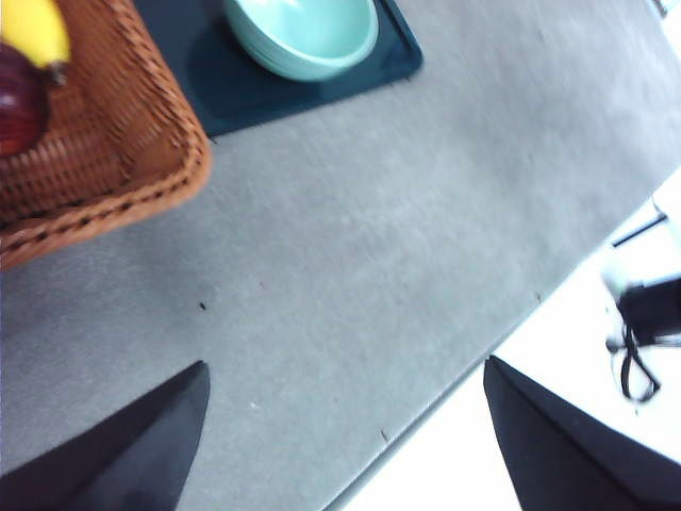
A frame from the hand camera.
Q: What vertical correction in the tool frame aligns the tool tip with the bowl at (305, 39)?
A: 9.9 cm up
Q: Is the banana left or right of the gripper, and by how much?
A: 17.4 cm to the left
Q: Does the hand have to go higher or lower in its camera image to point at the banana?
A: Up
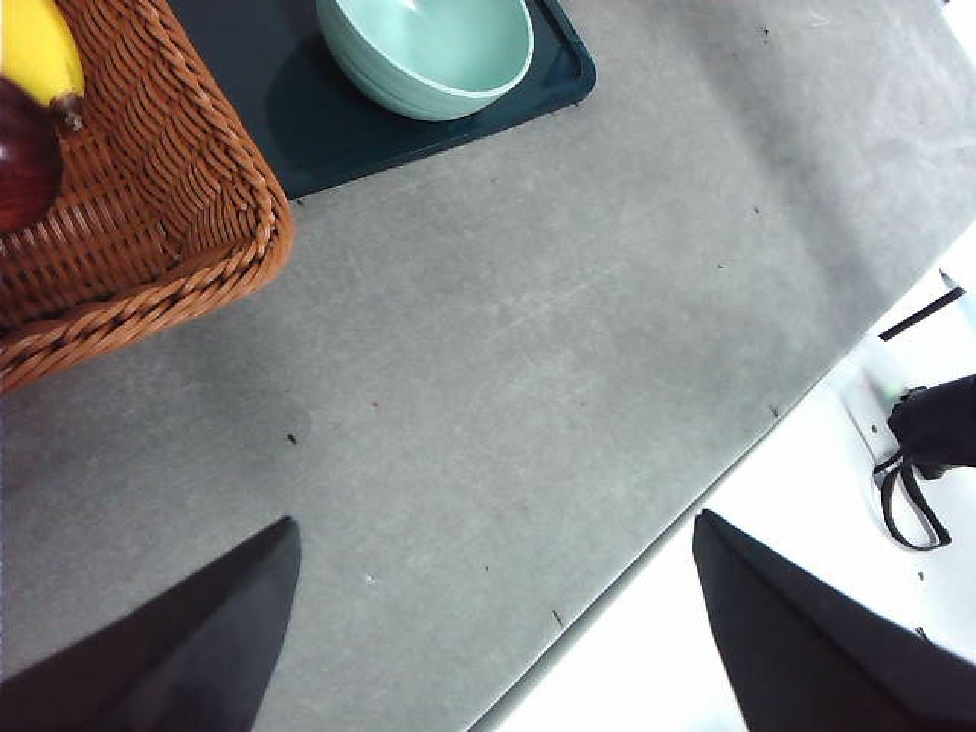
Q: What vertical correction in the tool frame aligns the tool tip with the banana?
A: 9.1 cm up
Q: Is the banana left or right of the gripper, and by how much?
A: 17.8 cm to the left
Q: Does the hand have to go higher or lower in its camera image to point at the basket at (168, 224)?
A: Up
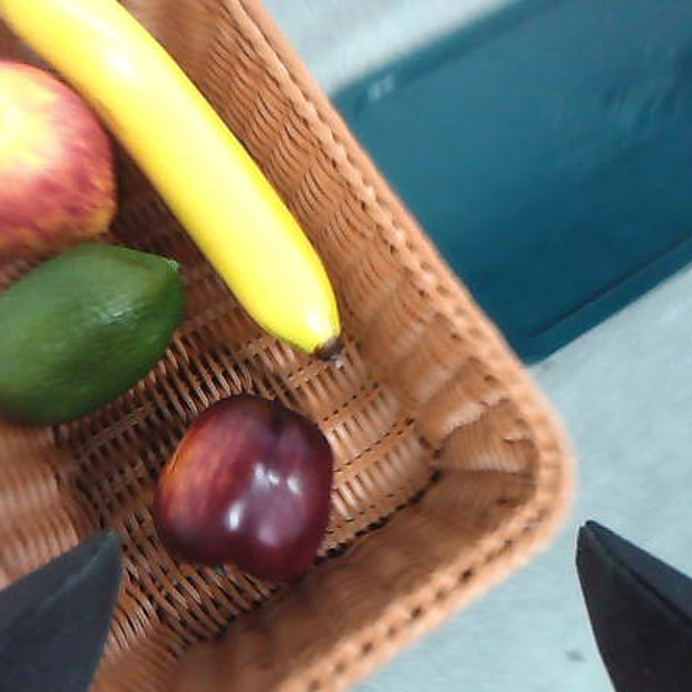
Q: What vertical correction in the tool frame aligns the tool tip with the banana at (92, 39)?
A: 9.6 cm up
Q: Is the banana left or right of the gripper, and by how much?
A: 9.9 cm to the left
